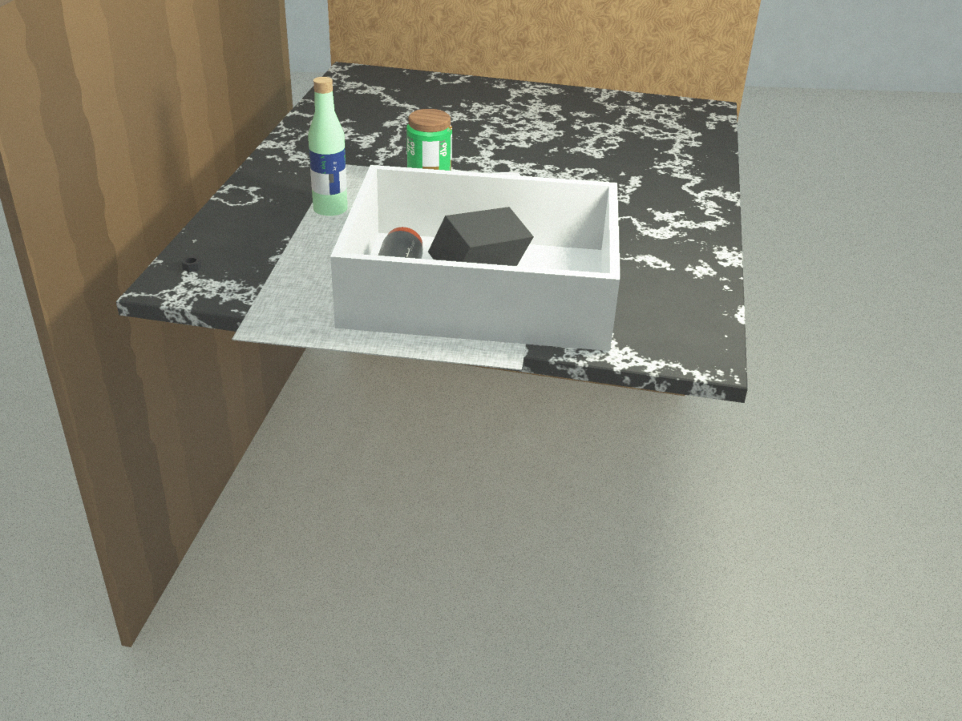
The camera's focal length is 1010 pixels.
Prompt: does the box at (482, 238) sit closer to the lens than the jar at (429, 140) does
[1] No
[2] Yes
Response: [2]

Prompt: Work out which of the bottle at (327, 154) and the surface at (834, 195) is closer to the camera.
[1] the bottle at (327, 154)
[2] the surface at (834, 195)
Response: [1]

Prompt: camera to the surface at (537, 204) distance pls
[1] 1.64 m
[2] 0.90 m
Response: [1]

